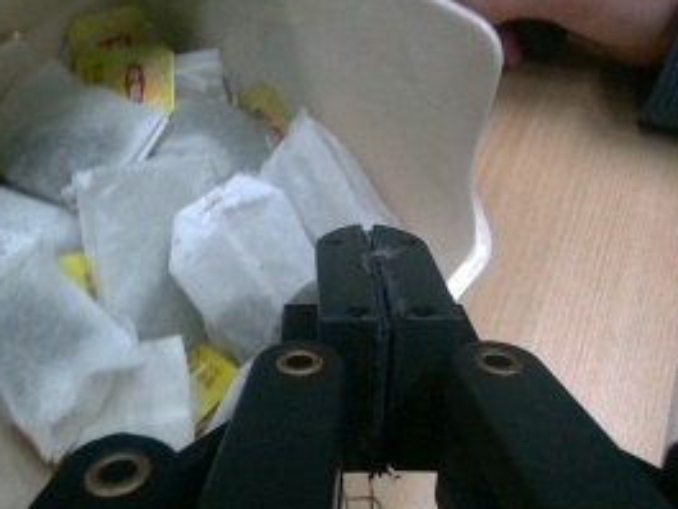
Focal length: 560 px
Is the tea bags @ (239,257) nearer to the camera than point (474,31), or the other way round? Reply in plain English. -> In this photo, of point (474,31) and the tea bags @ (239,257), the one closer to the camera is point (474,31).
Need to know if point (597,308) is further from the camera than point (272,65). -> yes
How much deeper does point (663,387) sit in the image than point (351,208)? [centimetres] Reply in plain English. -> The front-to-back separation from point (351,208) back to point (663,387) is 3.3 cm.
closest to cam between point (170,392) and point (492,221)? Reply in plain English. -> Comparing point (170,392) and point (492,221), the smaller distance from the camera belongs to point (170,392).
